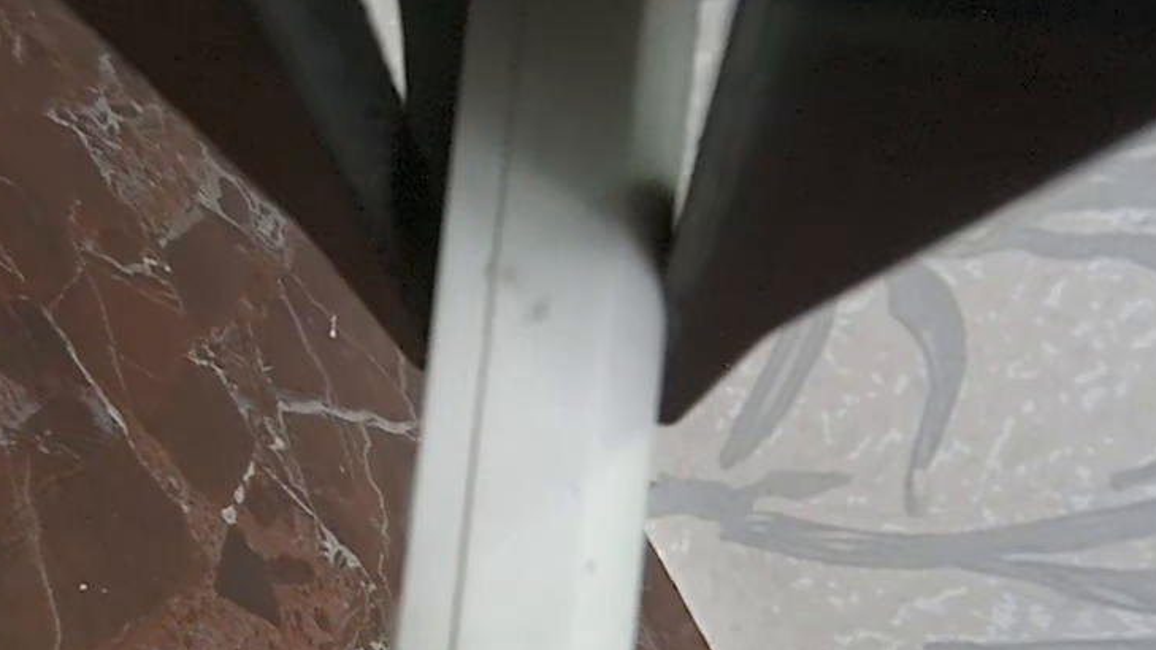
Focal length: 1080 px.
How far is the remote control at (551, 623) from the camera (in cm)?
7.7
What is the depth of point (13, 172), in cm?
34.0
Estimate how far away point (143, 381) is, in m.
0.344
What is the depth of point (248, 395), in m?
0.378
